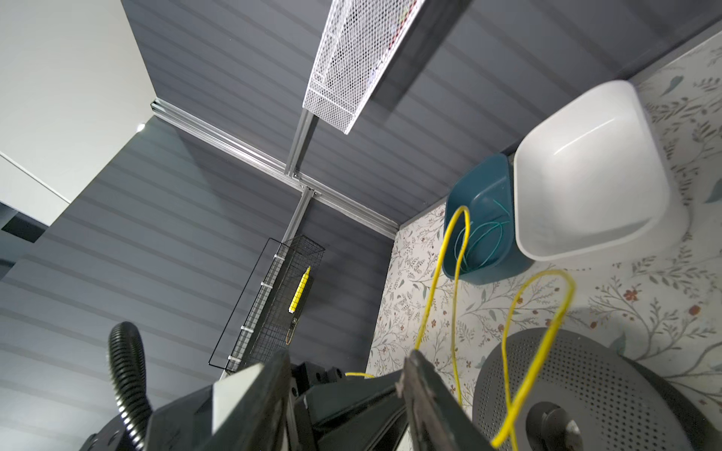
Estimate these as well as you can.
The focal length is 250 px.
the depth at the surface at (177, 158)?

0.822 meters.

distance from camera to the surface at (80, 284)?

0.636 meters.

Work out how far the surface at (480, 61) is from the camera's viewpoint.

0.464 meters.

depth from camera for the surface at (372, 419)

0.143 meters.

depth of the surface at (339, 430)

0.142 meters.

How far does the surface at (378, 345) lie from the point of view of this shot?

0.763 meters.

What distance is the surface at (420, 205) from the camera at?

0.880 meters.

